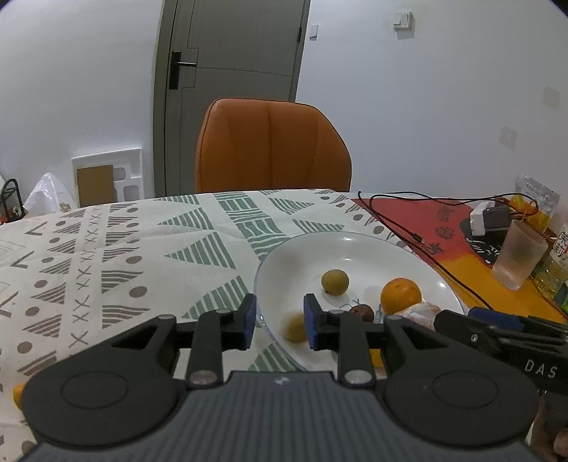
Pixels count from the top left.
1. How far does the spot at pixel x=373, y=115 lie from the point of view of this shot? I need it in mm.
The camera is 1004 mm from the spot at pixel x=373, y=115.
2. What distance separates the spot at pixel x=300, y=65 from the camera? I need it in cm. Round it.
The depth is 144 cm.
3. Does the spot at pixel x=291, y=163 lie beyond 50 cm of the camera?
Yes
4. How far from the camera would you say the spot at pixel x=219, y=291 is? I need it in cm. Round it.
About 24 cm.
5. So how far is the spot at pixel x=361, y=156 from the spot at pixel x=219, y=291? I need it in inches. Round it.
I'd say 42 in.
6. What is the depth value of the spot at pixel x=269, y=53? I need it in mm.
I'd estimate 1328 mm.
